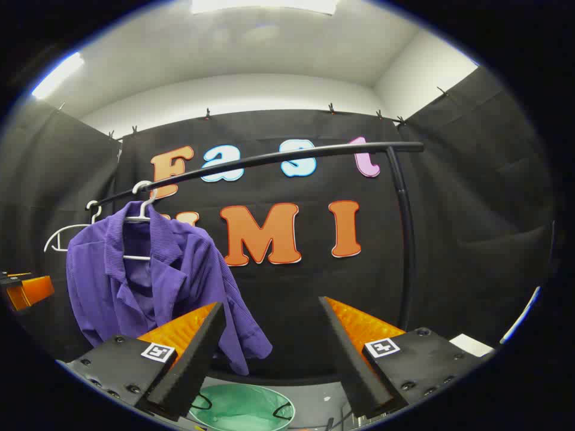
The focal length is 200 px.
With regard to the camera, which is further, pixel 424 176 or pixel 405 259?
pixel 424 176

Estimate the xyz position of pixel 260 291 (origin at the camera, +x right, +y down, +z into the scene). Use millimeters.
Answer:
(-125, 426, 878)

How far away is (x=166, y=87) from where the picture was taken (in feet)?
3.127

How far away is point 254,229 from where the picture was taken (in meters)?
0.906

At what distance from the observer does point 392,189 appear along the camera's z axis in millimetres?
960

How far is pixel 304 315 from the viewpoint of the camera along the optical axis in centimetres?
87.5

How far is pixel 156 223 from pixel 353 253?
855 millimetres

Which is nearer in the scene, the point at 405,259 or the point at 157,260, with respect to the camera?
the point at 405,259

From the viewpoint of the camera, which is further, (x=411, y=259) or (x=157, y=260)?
(x=157, y=260)

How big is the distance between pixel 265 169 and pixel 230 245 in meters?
0.465

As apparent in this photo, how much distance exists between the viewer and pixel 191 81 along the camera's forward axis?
40.40 inches

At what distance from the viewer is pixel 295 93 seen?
1134mm

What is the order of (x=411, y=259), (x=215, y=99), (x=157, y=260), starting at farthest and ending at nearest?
1. (x=215, y=99)
2. (x=157, y=260)
3. (x=411, y=259)

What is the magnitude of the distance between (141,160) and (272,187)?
0.812m

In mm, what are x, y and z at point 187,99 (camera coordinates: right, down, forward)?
(-673, -953, 990)

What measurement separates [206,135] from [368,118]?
3.385 ft

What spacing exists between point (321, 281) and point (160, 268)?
2.482 ft

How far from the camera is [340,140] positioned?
1000 mm

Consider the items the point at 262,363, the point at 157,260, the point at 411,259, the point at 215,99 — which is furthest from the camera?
the point at 215,99

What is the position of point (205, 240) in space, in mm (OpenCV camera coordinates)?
(-173, 60, 379)

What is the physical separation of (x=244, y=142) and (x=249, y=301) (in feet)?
3.175

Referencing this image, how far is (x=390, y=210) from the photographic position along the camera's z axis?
944 mm

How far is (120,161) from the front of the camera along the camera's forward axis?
0.827m
